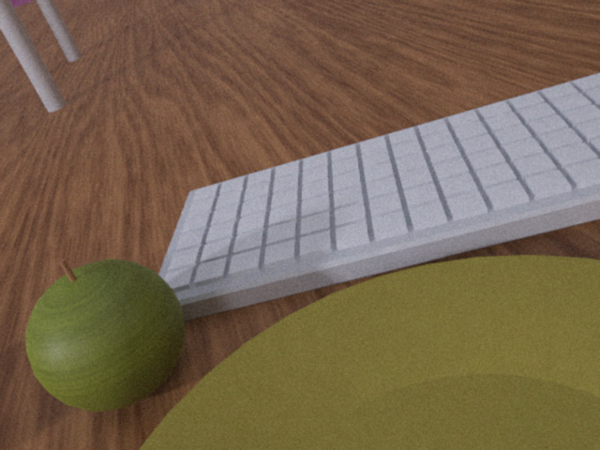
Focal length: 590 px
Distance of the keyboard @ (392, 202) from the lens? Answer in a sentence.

That's 30.7cm.

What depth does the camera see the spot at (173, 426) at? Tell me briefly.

Roughly 22.4cm.

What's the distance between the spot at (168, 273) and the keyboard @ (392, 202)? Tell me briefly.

12.5cm

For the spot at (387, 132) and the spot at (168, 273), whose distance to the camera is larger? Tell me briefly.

Looks like the spot at (387, 132).

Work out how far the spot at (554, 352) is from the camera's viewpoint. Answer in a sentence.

It's about 20.7cm away.

